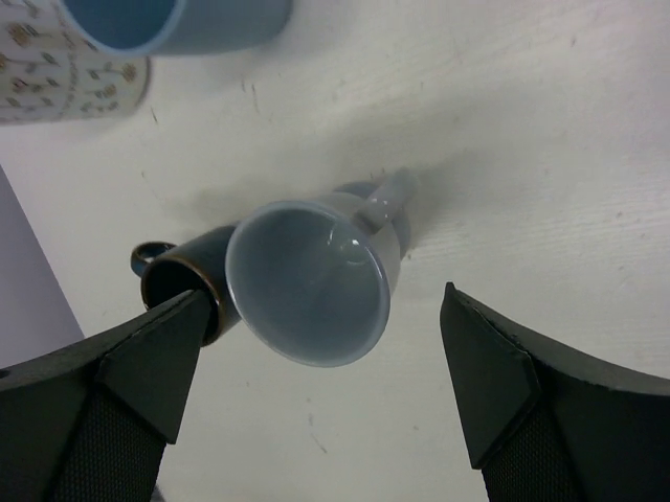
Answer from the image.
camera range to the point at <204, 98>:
296 millimetres.
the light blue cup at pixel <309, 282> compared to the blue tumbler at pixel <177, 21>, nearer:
The blue tumbler.
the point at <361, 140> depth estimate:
263 millimetres.
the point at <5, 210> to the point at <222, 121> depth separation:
130 millimetres.
